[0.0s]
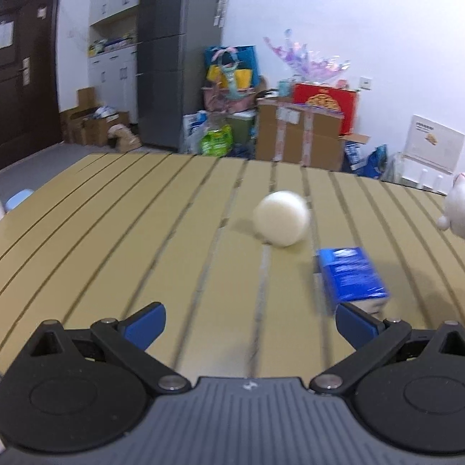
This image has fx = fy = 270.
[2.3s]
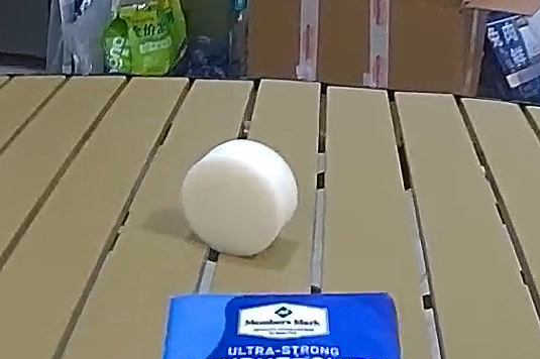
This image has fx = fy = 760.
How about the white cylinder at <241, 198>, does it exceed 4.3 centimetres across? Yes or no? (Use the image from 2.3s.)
yes
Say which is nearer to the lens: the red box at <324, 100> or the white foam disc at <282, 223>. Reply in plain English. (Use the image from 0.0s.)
Of the red box at <324, 100> and the white foam disc at <282, 223>, the shallower in depth is the white foam disc.
